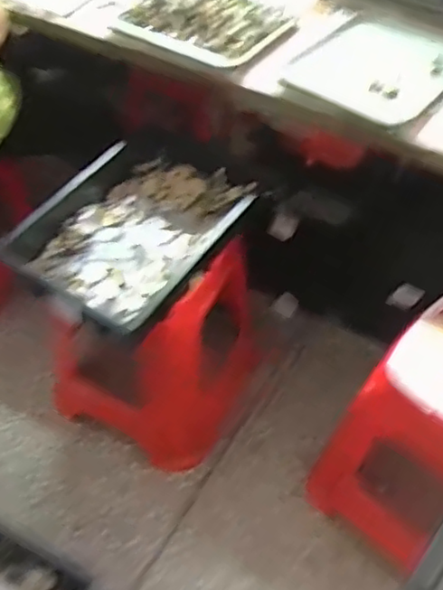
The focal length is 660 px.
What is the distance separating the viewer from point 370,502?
1.205m

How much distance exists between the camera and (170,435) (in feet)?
5.079

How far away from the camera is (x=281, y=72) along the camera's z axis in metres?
1.157

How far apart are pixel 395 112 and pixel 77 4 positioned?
2.230 ft

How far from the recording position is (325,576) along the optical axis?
127.6cm

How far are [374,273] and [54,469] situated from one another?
874 millimetres

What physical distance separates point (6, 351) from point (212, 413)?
20.36 inches

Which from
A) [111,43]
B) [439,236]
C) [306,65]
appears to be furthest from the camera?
[439,236]

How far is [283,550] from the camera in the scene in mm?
1313

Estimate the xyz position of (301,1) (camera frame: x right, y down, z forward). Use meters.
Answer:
(0.164, -0.601, 1.309)

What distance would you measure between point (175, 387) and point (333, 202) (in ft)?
1.823

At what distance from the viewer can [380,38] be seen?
1.180 meters

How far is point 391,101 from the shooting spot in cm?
110.5

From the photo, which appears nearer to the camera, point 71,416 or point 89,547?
point 89,547

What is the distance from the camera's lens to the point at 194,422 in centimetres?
153.5

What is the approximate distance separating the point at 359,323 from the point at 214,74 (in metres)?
0.813

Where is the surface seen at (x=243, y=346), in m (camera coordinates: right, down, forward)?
(0.049, 0.113, 1.467)

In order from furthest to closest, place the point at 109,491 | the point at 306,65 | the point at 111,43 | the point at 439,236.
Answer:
1. the point at 439,236
2. the point at 109,491
3. the point at 111,43
4. the point at 306,65

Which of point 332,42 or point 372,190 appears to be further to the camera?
point 372,190

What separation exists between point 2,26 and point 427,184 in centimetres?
96.5

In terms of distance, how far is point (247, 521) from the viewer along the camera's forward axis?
1356 mm

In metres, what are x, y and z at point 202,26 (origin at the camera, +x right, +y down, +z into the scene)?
(-0.034, -0.497, 1.183)

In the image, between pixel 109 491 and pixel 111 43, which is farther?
pixel 109 491
